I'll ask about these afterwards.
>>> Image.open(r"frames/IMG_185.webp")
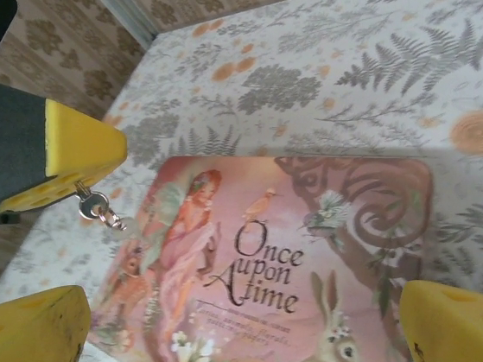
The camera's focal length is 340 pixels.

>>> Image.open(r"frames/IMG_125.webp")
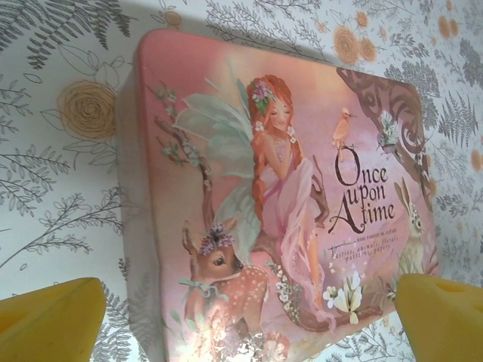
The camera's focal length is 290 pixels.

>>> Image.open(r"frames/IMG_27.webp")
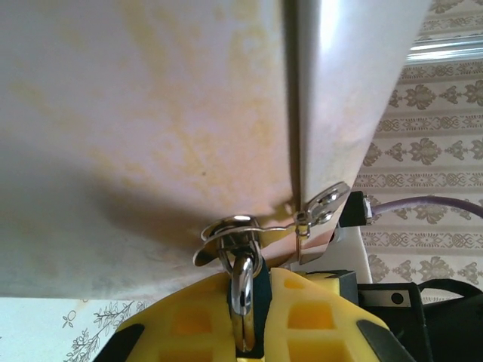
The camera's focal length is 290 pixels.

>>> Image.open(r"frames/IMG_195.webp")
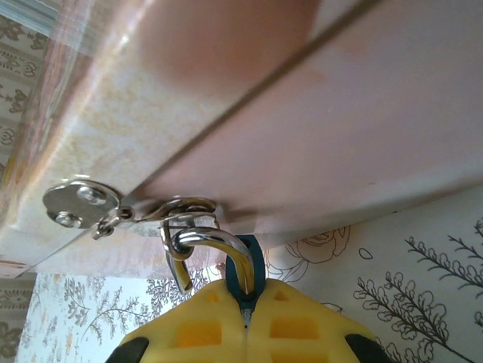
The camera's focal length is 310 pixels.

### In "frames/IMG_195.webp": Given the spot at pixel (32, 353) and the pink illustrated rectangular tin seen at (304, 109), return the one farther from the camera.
the spot at pixel (32, 353)

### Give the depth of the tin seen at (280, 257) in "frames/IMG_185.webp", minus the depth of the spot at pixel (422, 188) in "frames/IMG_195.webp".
148 mm

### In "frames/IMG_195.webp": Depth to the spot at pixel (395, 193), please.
about 78 mm

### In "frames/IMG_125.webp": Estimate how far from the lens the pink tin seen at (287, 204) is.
about 167 mm

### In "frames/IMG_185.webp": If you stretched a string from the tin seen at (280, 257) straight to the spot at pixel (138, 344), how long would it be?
about 123 mm

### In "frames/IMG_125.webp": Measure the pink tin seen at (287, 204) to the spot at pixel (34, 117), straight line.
about 160 mm

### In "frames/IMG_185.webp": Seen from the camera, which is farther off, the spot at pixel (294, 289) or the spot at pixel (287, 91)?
the spot at pixel (287, 91)

